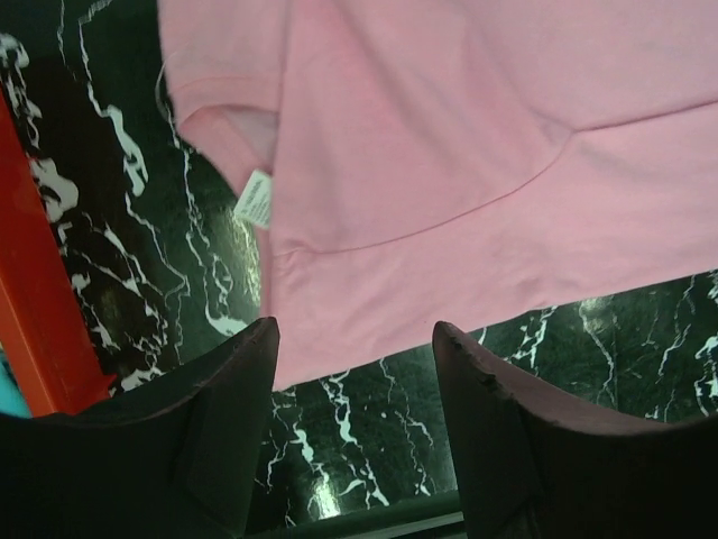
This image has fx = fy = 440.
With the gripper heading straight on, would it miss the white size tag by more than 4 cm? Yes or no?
yes

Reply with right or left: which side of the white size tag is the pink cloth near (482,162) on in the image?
right

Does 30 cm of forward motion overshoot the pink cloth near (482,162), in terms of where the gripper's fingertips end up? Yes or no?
yes

